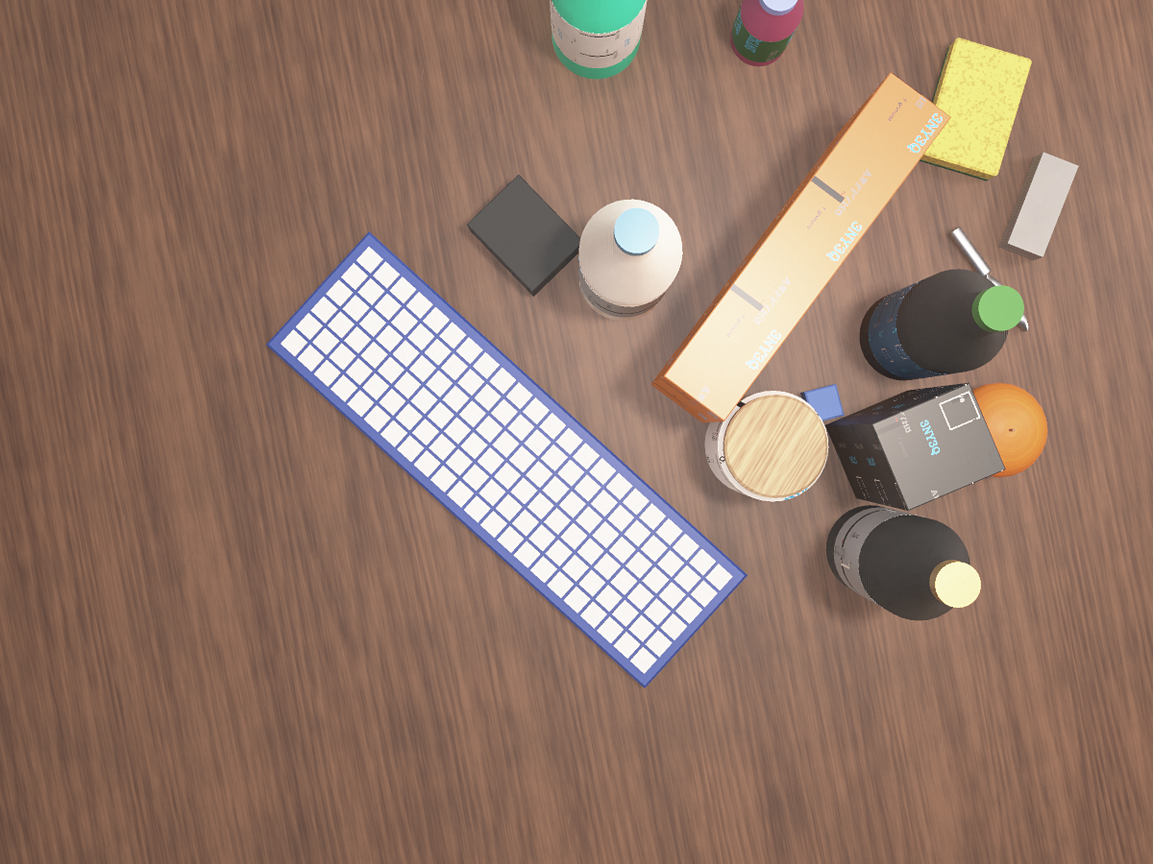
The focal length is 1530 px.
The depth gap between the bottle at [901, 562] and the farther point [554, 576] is 0.21 meters.
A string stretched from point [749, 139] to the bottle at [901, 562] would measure 0.42 meters.
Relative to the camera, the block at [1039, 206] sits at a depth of 1.28 meters.
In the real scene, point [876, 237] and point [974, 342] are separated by 0.25 meters, point to point.
